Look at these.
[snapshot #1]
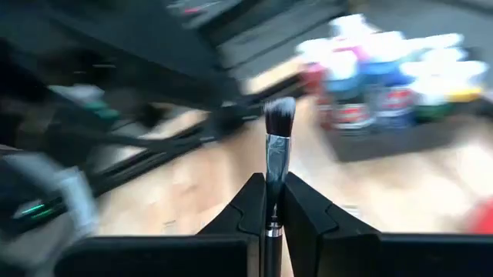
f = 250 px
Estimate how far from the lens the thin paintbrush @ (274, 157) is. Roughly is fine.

Its depth is about 4 in.

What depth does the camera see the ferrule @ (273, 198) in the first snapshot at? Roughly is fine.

Approximately 4 in.

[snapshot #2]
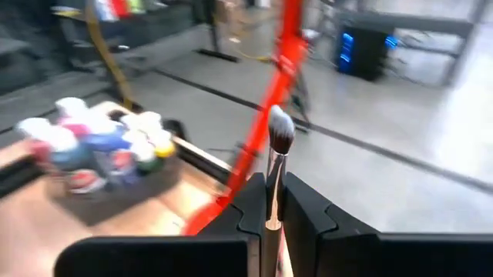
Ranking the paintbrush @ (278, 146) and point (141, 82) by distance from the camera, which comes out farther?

Looks like point (141, 82).

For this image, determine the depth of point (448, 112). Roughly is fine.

Roughly 79 in.

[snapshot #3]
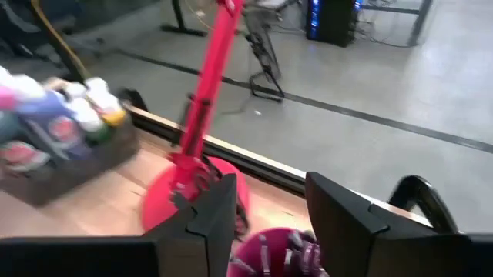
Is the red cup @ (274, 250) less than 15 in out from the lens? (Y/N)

Y

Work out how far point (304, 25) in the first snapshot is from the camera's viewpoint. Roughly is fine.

It's about 109 in away.

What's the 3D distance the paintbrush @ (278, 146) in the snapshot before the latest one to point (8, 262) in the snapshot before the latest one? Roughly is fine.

Close to 20 in.

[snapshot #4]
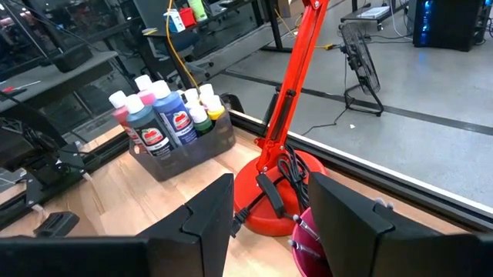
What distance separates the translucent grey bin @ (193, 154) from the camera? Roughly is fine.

The camera is 19 in from the translucent grey bin @ (193, 154).

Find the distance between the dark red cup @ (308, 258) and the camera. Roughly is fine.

The dark red cup @ (308, 258) sits about 7 in away.

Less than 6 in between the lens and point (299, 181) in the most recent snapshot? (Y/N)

N

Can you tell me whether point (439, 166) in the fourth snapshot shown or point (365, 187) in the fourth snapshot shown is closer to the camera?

The closer one is point (365, 187) in the fourth snapshot shown.

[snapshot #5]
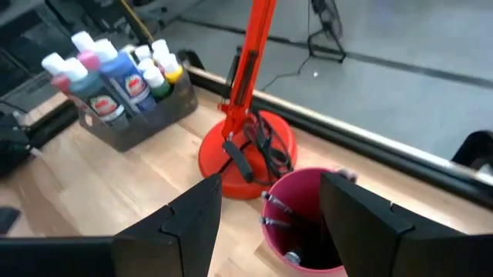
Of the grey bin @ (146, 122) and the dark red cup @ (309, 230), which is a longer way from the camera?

That would be the grey bin.

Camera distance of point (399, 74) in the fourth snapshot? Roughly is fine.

Approximately 81 in.

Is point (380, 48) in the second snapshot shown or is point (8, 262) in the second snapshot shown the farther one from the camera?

Point (380, 48) in the second snapshot shown, by depth.

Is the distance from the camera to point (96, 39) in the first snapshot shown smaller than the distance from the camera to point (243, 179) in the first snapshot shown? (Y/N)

Y

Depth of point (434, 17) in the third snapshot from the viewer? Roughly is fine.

That's 109 in.

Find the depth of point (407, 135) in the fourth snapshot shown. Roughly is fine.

The depth is 60 in.

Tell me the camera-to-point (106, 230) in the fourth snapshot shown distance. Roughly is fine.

The depth is 17 in.

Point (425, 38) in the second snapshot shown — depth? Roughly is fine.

Maybe 98 in.

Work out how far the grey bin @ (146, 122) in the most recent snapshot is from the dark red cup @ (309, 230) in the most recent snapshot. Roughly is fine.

About 13 in apart.

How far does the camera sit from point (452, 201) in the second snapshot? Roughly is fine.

It's 54 in away.

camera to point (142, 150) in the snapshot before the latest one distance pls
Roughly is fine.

The camera is 18 in from point (142, 150) in the snapshot before the latest one.

